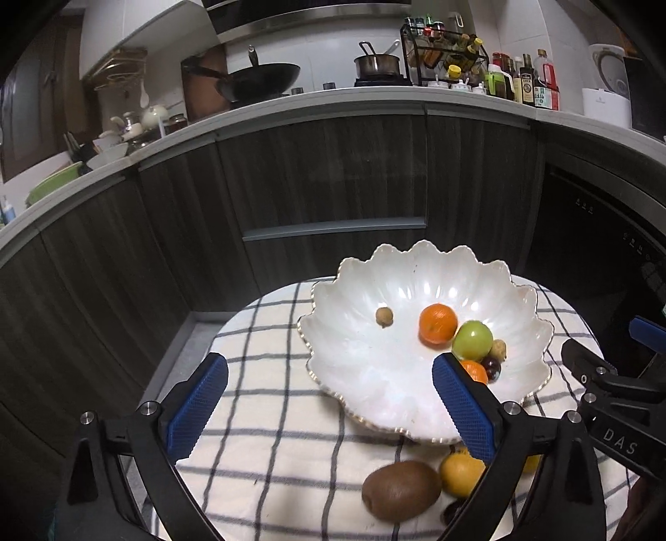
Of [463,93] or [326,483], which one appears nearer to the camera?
[326,483]

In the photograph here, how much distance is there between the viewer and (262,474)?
0.190m

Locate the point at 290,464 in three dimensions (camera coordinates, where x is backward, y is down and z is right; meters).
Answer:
(-0.200, 0.175, -0.038)

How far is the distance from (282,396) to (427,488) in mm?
184

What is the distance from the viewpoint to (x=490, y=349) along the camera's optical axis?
23.7 centimetres

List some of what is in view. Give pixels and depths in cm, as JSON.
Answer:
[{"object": "kiwi", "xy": [401, 490], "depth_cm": 13.6}, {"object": "dark plum", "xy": [492, 368], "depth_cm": 22.1}, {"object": "white scalloped bowl", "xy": [366, 374], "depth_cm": 27.3}, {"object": "green apple", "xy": [473, 341], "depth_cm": 23.6}]

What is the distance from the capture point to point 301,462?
20.1 centimetres

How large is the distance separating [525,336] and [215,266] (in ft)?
3.065

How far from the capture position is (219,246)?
83.3cm

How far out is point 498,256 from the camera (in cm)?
76.6

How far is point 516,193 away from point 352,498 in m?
0.877

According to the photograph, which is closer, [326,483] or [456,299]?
[326,483]

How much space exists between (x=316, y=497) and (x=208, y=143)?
32.62 inches

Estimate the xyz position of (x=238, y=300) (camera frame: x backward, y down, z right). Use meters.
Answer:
(-0.983, 0.073, -0.367)

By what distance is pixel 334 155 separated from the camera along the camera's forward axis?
63.8 centimetres

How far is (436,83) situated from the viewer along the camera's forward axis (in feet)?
2.189

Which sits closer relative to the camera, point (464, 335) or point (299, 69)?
point (464, 335)

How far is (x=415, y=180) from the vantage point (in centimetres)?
65.8
